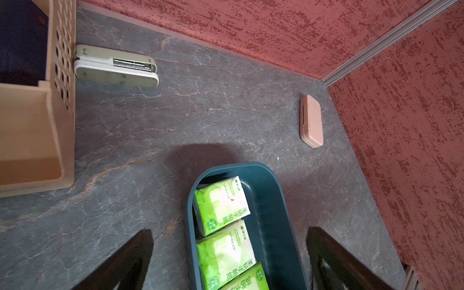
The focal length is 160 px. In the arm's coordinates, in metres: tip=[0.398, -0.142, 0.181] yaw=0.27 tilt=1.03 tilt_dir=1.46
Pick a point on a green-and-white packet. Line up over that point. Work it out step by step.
Green-and-white packet: pixel (226, 254)
Going straight down, the gripper lands at: (166, 231)
Gap right in the image ≈ 0.062 m
Gap up in the image ≈ -0.022 m
Image right, in the arm's axes = (cos(yaw), sin(yaw)) = (cos(0.27), sin(0.27)) = (0.964, 0.267)
Image up, in the arm's axes = (-sin(yaw), cos(yaw)) = (-0.267, 0.964)
Move = gap right × image right + gap up × image up = 0.062 × (0.964, 0.267) + (-0.022) × (-0.267, 0.964) = (0.066, -0.005) m
New position = tip + move = (0.398, -0.142) + (0.066, -0.005) = (0.464, -0.147) m
Distance to move = √(0.066² + (-0.005)²) = 0.066 m
Lined up before moving (within 0.02 m)? 0.066 ≥ 0.02, so no
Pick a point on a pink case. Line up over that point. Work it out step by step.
Pink case: pixel (311, 135)
Going straight down, the gripper lands at: (166, 231)
Gap right in the image ≈ 0.354 m
Gap up in the image ≈ 0.226 m
Image right, in the arm's axes = (cos(yaw), sin(yaw)) = (cos(0.27), sin(0.27)) = (0.964, 0.267)
Image up, in the arm's axes = (-sin(yaw), cos(yaw)) = (-0.267, 0.964)
Move = gap right × image right + gap up × image up = 0.354 × (0.964, 0.267) + 0.226 × (-0.267, 0.964) = (0.281, 0.312) m
New position = tip + move = (0.398, -0.142) + (0.281, 0.312) = (0.679, 0.170) m
Distance to move = √(0.281² + 0.312²) = 0.420 m
Lined up before moving (within 0.02 m)? 0.420 ≥ 0.02, so no
